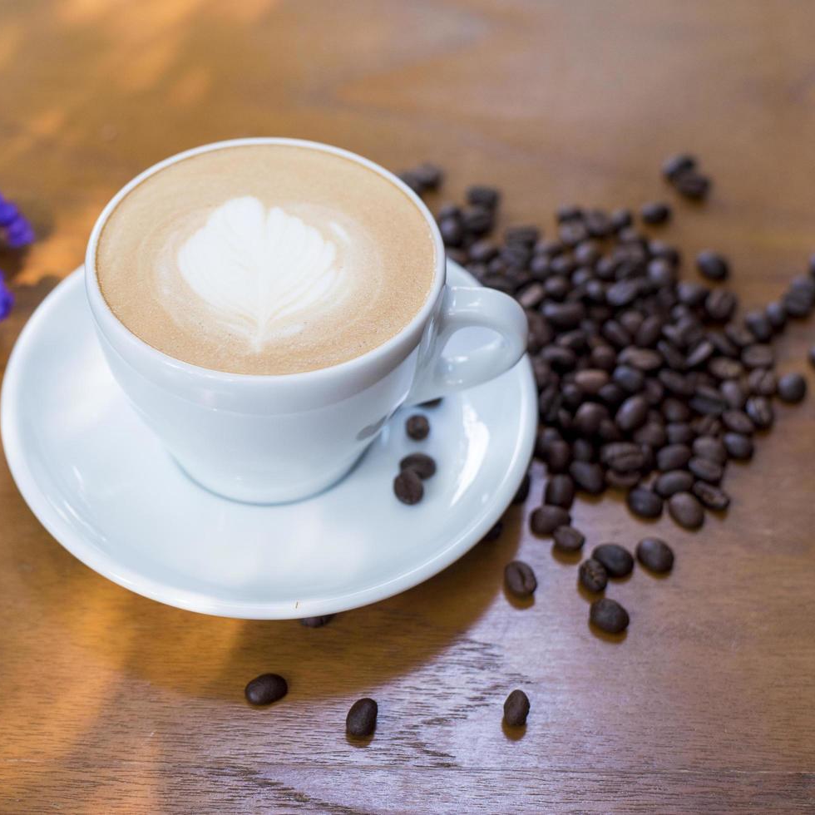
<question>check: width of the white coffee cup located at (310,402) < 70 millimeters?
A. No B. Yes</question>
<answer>A</answer>
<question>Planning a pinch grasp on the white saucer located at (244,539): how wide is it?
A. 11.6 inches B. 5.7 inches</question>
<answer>B</answer>
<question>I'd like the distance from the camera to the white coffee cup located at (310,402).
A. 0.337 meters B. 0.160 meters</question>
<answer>A</answer>
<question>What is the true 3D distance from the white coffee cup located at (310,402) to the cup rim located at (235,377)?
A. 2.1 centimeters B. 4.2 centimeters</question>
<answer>A</answer>
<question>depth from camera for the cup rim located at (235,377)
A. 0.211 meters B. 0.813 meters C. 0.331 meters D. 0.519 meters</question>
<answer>C</answer>
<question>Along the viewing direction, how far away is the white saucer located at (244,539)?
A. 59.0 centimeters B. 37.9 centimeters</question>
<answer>B</answer>
